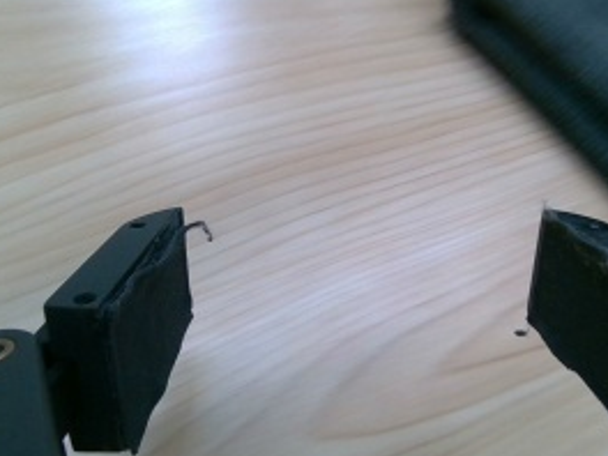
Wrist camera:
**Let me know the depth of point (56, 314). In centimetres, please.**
Approximately 6.5 cm

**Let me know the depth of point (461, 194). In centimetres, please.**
Approximately 16.7 cm

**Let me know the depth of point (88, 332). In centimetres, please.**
Approximately 6.5 cm

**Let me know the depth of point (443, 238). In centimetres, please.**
Approximately 15.6 cm

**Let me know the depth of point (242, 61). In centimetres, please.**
Approximately 18.9 cm

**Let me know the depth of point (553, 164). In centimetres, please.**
Approximately 18.4 cm

